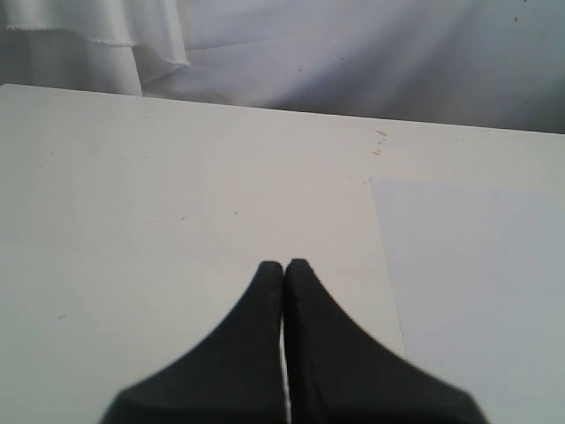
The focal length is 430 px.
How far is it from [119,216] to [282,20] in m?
0.525

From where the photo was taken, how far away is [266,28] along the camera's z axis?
0.819m

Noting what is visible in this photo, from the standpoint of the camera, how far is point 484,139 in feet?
2.216

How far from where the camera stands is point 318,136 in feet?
2.115

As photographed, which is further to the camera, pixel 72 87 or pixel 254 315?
pixel 72 87

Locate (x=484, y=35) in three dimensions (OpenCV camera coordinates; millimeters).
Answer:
(374, -289, 809)

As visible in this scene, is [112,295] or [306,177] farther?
[306,177]

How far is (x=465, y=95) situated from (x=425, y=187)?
16.51 inches

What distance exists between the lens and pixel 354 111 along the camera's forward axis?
2.924 feet

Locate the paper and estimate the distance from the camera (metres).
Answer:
[477,283], 0.403 metres

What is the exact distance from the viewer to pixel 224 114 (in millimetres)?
687

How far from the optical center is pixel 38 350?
31.6 cm

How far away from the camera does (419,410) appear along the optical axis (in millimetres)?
52

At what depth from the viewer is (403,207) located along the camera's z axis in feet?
1.644

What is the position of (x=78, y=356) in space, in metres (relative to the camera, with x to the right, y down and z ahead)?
(-0.145, 0.117, 0.314)

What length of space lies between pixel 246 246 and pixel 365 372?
36.1 centimetres

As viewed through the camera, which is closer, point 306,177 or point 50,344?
point 50,344

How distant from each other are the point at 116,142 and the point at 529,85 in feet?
2.497
